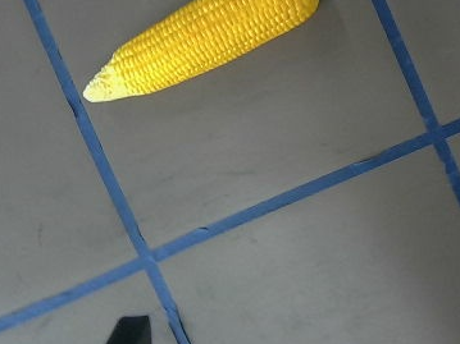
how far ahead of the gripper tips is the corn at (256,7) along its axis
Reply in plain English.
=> Measured along the approach axis, the fingertips are short of the corn at (256,7) by 24.7 cm.
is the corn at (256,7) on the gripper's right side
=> No
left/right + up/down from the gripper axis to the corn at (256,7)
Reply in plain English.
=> In the gripper frame, pointing the fingers straight at the corn at (256,7) calls for a shift of 2.9 cm to the left and 10.4 cm up.
